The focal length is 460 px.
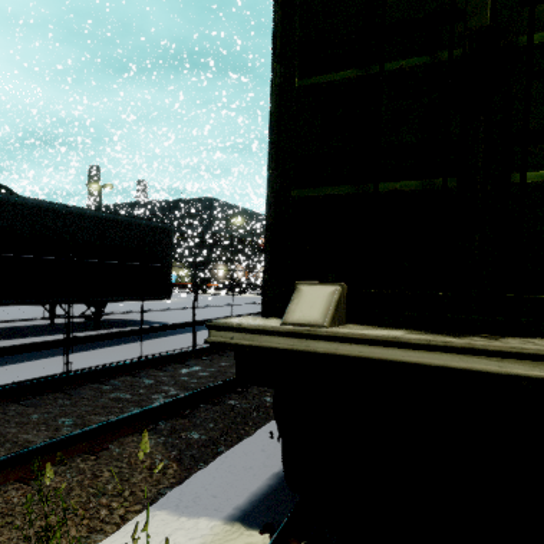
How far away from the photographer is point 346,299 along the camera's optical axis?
291cm

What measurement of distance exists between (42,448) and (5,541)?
1.04m

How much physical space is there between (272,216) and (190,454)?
2729 millimetres

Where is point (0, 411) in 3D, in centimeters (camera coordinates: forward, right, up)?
(527, -336, -172)

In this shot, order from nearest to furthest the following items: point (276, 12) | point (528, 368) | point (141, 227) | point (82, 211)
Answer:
point (528, 368) → point (276, 12) → point (82, 211) → point (141, 227)

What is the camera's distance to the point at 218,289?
63.3 m

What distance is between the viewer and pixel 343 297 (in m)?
2.73

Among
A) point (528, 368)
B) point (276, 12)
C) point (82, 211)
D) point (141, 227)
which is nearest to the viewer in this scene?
point (528, 368)

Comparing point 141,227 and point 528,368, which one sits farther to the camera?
point 141,227

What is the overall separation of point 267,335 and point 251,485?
1.76m

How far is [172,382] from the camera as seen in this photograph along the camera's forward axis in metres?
7.34

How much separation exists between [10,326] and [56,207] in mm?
4503

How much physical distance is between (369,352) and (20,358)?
1138cm

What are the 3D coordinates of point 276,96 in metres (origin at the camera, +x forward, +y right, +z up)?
(3.11, 0.01, 1.15)

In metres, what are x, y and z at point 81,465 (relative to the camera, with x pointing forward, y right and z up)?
(3.85, -1.71, -1.72)

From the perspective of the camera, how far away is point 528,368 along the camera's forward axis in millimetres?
2100

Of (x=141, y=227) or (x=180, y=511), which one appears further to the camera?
(x=141, y=227)

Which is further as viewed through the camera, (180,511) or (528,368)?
(180,511)

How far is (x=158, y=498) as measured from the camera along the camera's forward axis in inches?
141

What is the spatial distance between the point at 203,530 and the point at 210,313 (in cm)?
1992

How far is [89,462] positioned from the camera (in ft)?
12.9

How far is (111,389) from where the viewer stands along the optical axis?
21.8 ft

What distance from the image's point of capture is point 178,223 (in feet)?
248
